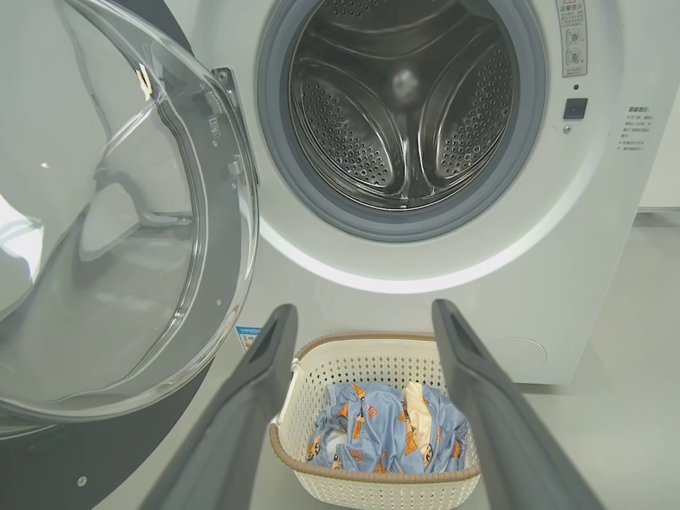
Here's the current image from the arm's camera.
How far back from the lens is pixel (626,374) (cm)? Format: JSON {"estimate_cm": 60.4}
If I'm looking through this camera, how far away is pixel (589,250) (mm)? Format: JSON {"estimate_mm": 433}
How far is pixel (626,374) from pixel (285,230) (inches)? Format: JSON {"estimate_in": 25.6}
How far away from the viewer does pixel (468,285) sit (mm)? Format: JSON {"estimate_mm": 494}
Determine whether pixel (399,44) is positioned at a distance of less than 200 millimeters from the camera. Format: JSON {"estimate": false}
